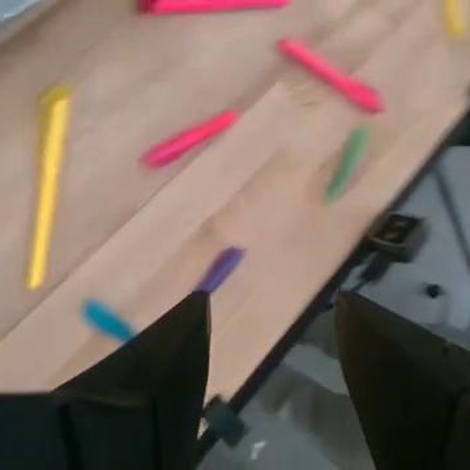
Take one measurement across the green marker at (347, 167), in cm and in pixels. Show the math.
Actual size ≈ 8.3 cm
Opposite edges: (334, 200), (364, 128)
Apparent size = √((364 - 334)² + (200 - 128)²) = 78 px
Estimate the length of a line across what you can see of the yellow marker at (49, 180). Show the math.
Actual size ≈ 13.2 cm
Opposite edges: (42, 282), (56, 86)
Apparent size = √((56 - 42)² + (282 - 86)²) = 196 px
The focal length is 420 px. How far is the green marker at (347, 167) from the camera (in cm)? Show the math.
Depth = focal length · actual size / apparent size = 420 · 8.3 / 78 = 44.7 cm
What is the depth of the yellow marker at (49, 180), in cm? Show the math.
Depth = focal length · actual size / apparent size = 420 · 13.2 / 196 = 28.3 cm
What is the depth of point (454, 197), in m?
2.040
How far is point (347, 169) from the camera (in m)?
0.435
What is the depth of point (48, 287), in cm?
29.8
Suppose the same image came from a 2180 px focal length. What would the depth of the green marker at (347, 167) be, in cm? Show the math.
Depth = focal length · actual size / apparent size = 2180 · 8.3 / 78 = 232.0 cm
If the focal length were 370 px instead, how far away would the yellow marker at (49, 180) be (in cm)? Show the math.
Depth = focal length · actual size / apparent size = 370 · 13.2 / 196 = 24.9 cm
